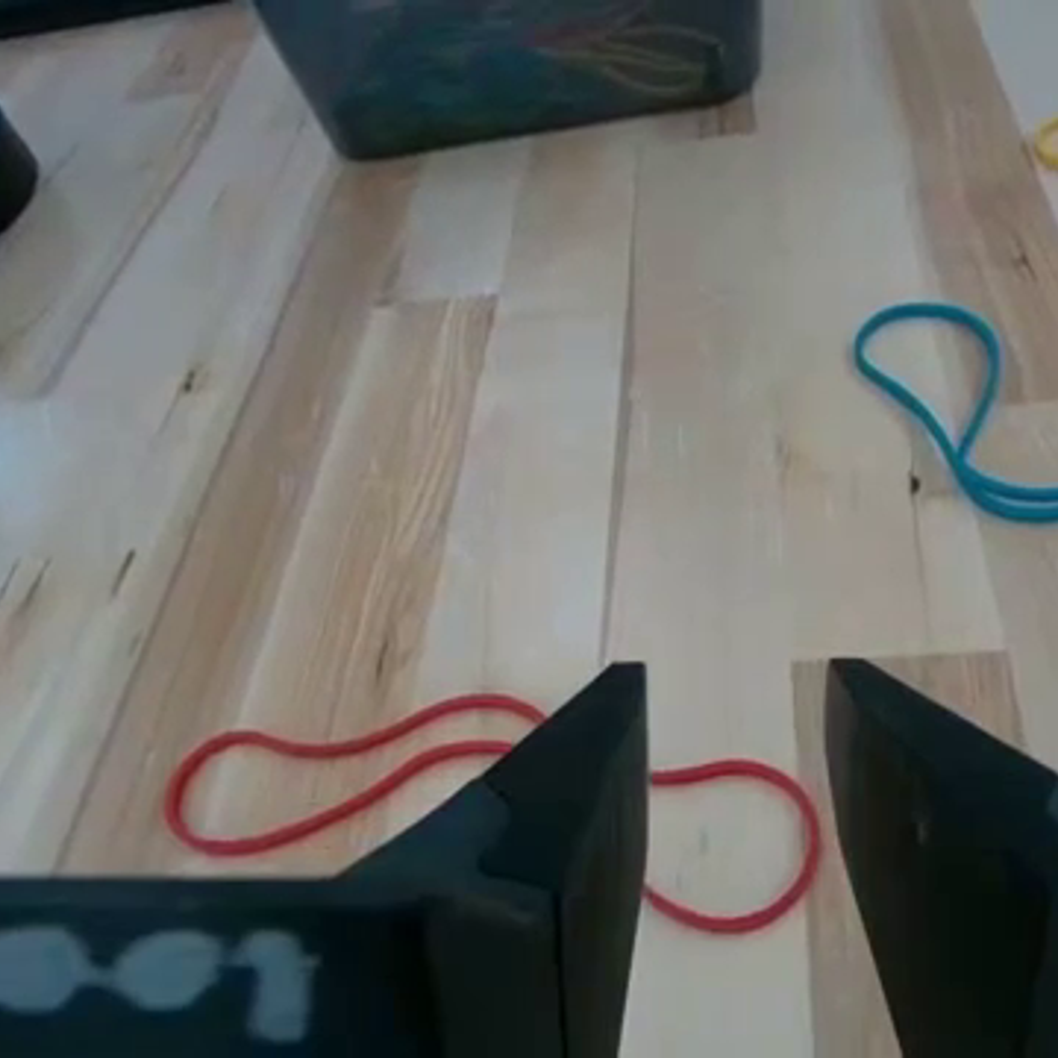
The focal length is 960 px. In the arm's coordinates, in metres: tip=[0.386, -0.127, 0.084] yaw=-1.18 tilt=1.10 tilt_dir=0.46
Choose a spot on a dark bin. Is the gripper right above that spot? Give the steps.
Dark bin: at (427, 74)
Spot straight below the gripper: (775, 966)
Offset right in the image ≈ -0.106 m
Offset up in the image ≈ 0.314 m
Image right, in the arm's axes = (cos(yaw), sin(yaw)) = (cos(-1.18), sin(-1.18)) = (0.381, -0.925)
Image up, in the arm's axes = (-sin(yaw), cos(yaw)) = (0.925, 0.381)
Move = offset right · image right + offset up · image up = -0.106 · (0.381, -0.925) + 0.314 · (0.925, 0.381) = (0.250, 0.218) m
New position = tip + move = (0.386, -0.127) + (0.250, 0.218) = (0.636, 0.091) m
Length of the move = √(0.250² + 0.218²) = 0.332 m
Lined up (within 0.02 m)? 0.332 ≥ 0.02, so no
